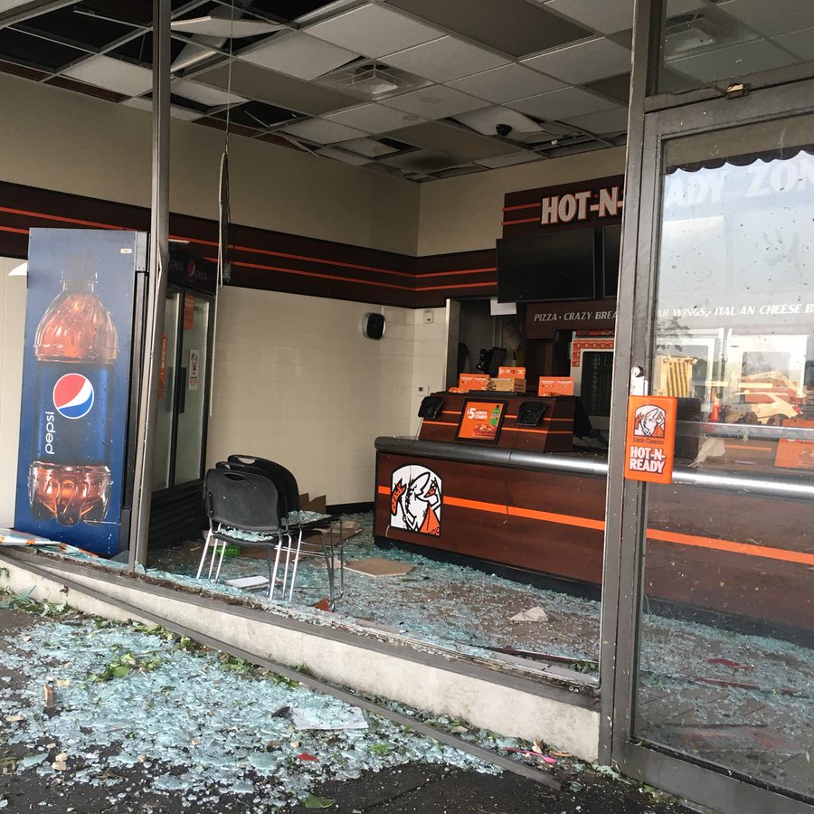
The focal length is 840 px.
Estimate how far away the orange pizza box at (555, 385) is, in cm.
557.0
